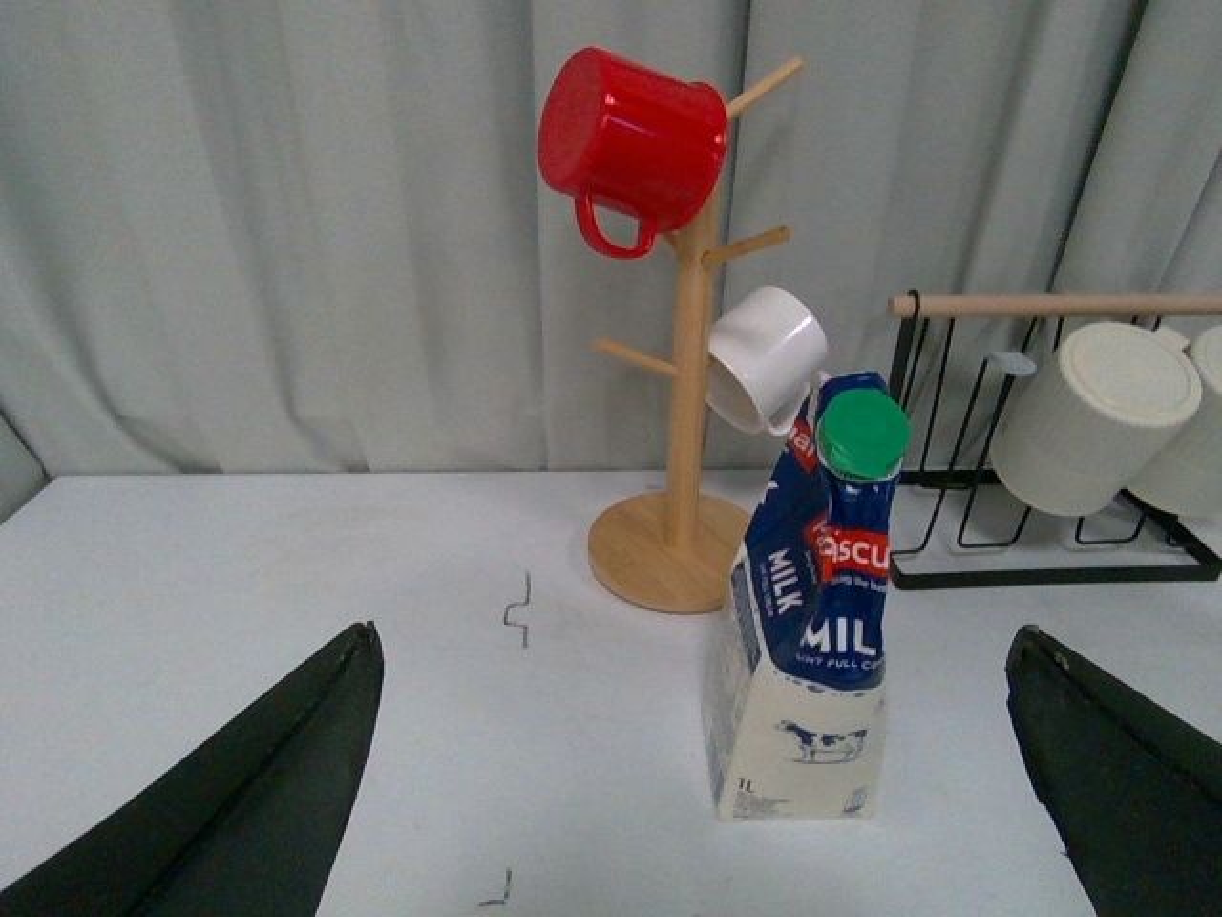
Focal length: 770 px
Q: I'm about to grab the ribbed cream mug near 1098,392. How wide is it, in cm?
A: 7.6 cm.
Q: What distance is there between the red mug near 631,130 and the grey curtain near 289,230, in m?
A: 0.269 m.
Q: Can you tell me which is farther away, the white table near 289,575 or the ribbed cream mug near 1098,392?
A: The white table.
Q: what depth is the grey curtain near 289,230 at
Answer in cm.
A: 49.2 cm.
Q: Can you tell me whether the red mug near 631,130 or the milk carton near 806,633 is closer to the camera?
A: The milk carton.
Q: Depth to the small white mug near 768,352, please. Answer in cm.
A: 44.4 cm.
